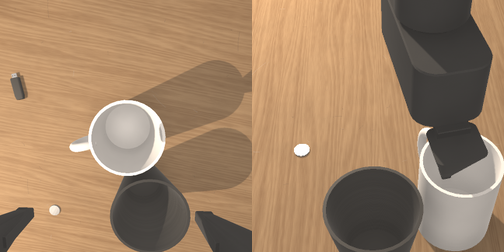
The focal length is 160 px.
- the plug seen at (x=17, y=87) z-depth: 0.253 m.
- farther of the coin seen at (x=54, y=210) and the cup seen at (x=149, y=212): The coin.
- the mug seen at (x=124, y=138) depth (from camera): 0.263 m.
